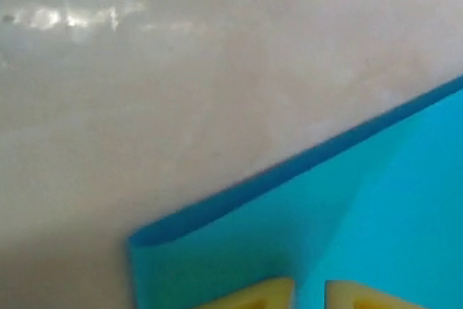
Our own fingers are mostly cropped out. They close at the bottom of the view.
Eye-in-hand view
Q1. Please find the distance between the teal-blue paper at <378, 208> and the gripper's fingertips. I need it in mm. Leave out the unit.
A1. 26

